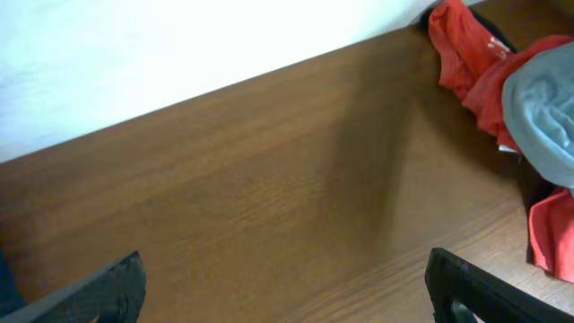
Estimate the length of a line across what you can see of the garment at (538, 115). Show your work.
Actual size ≈ 17.5 cm
Edge pixels: (538, 54), (538, 171)
Size in the image = 171 - 54 = 117 px
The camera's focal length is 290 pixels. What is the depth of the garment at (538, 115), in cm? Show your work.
Distance = focal length · actual size / size in the image = 290 · 17.5 / 117 = 43.4 cm
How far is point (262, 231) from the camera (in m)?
0.421
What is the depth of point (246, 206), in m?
0.435
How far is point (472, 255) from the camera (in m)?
0.422
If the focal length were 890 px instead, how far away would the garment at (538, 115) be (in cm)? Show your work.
Distance = focal length · actual size / size in the image = 890 · 17.5 / 117 = 133.1 cm
